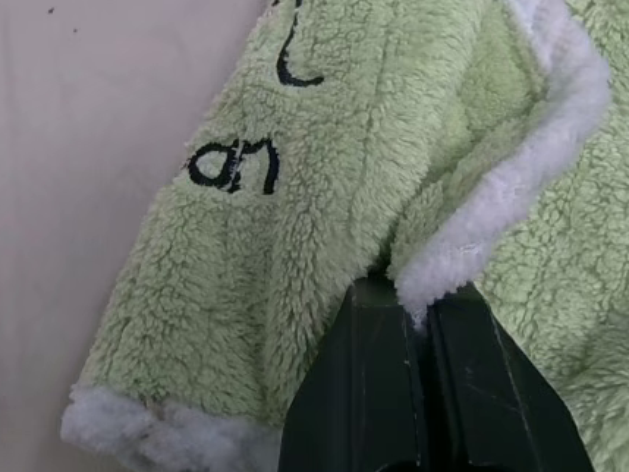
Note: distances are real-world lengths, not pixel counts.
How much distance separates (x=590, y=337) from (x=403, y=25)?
0.203 ft

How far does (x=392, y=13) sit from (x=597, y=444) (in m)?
0.076

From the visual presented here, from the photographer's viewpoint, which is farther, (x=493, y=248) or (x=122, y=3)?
(x=122, y=3)

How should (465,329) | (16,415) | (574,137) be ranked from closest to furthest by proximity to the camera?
(465,329)
(574,137)
(16,415)

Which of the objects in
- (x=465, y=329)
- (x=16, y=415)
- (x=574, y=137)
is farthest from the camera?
(x=16, y=415)

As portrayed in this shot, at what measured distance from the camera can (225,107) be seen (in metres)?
0.117

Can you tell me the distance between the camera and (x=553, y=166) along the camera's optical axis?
0.089 metres

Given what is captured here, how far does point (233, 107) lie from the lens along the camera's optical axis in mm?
115

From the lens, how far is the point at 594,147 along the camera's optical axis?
95mm

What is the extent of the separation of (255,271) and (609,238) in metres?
0.060

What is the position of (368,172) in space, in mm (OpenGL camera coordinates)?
(9, 10, -93)

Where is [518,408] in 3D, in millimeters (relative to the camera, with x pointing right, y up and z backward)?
(23, -19, -63)

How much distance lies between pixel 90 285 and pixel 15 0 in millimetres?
88

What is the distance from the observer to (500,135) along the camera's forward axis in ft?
0.300

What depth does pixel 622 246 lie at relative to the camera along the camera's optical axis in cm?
9.2

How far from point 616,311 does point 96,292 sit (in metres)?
0.100

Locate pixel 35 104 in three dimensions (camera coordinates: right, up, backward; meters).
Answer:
(-0.068, 0.032, -0.144)

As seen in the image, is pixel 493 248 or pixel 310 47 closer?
pixel 493 248

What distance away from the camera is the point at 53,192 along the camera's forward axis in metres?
0.134

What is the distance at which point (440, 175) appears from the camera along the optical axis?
95 mm

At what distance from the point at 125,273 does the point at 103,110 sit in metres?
0.051

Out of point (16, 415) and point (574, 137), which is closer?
point (574, 137)

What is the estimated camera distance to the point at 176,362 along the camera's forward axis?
0.325 feet
